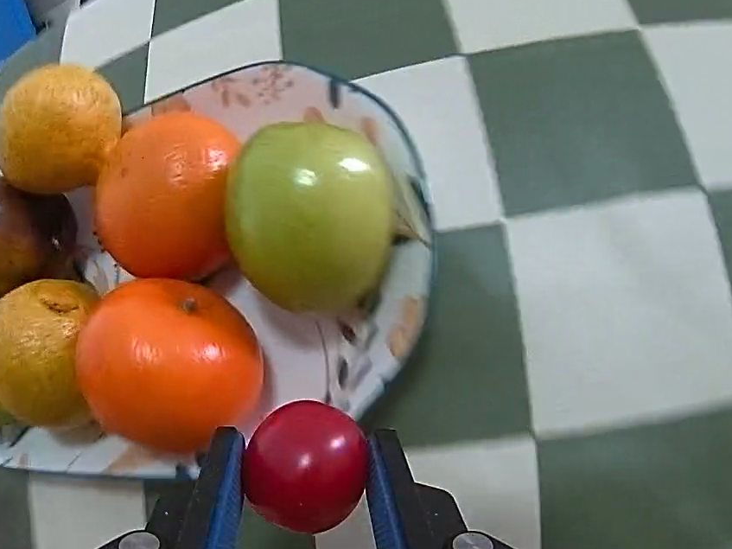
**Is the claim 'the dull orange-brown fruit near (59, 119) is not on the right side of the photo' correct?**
Yes

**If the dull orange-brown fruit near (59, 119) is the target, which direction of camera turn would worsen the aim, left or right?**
Right

